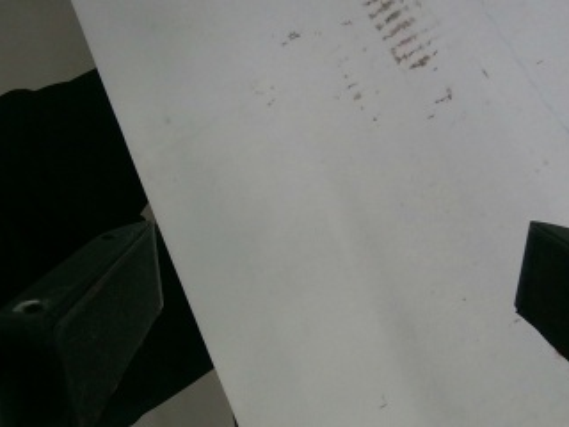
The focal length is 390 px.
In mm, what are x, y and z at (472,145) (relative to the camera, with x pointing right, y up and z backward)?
(136, 50, -274)

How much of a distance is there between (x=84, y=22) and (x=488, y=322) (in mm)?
414

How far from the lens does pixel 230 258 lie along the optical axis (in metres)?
0.296

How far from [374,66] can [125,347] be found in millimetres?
277

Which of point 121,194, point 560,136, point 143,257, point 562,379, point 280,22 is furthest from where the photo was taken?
point 121,194

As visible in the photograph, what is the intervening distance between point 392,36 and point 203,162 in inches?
7.00

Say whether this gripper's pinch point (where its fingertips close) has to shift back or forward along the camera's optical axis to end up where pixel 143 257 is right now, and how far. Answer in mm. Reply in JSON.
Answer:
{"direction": "back", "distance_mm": 24}

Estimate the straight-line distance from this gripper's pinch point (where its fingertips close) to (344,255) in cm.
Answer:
17.2

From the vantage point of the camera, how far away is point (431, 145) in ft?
0.916

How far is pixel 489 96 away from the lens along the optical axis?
0.906ft

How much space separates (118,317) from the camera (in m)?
0.077

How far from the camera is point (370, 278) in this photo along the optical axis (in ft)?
0.899

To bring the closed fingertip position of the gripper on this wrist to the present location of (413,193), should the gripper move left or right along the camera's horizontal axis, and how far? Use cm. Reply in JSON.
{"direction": "right", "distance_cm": 8.0}

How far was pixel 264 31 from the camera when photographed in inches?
12.49

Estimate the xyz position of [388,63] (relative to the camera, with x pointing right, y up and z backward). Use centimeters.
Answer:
(8.0, 11.6, -29.4)

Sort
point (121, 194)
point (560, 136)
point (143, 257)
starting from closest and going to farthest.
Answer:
point (143, 257)
point (560, 136)
point (121, 194)

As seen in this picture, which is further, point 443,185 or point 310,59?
point 310,59

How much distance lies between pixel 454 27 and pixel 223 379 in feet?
1.038

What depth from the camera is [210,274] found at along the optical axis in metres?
0.297

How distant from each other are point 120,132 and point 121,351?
397mm

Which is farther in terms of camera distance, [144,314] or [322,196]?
[322,196]

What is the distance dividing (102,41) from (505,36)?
33.3 centimetres

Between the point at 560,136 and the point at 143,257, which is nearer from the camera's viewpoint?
the point at 143,257

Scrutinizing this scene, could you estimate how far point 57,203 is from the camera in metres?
0.415

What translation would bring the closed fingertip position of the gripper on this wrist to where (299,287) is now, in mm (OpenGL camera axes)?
(-3, -48, -171)

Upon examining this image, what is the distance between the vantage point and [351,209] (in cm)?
28.4

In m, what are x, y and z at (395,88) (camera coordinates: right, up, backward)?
(0.085, 0.095, -0.290)
